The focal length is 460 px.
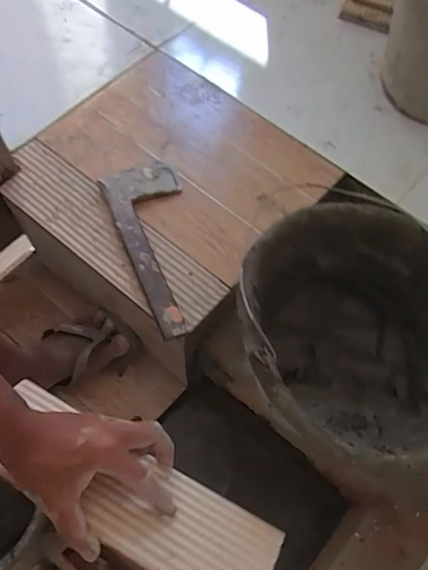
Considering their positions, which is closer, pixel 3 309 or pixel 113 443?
pixel 113 443

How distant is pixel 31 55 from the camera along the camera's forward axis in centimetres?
89.7

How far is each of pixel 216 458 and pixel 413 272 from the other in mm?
441

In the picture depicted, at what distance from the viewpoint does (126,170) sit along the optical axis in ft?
2.389

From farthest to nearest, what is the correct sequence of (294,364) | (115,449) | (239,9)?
1. (239,9)
2. (294,364)
3. (115,449)

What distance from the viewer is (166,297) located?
1.981 ft

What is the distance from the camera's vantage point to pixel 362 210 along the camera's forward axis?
527 millimetres

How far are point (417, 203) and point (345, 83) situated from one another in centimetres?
26.3

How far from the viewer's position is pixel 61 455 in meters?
0.364

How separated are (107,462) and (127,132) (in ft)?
1.863

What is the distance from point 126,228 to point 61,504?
39.2cm

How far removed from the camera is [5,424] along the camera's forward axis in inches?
14.08

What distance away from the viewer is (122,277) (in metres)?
0.645

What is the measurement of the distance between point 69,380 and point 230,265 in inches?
12.97

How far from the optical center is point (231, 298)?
0.636 metres

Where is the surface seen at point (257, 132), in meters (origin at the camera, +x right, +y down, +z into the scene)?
(0.069, -0.234, 0.784)

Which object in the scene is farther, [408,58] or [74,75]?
[74,75]

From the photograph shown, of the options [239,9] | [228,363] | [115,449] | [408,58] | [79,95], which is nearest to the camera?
[115,449]

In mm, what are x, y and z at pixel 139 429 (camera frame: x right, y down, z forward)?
(-73, 144, 427)

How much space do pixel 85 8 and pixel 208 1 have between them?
0.229 m

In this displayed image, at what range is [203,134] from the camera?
2.592 feet

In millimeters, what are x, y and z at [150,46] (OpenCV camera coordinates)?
(-113, -410, 894)

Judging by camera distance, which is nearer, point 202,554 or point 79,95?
point 202,554
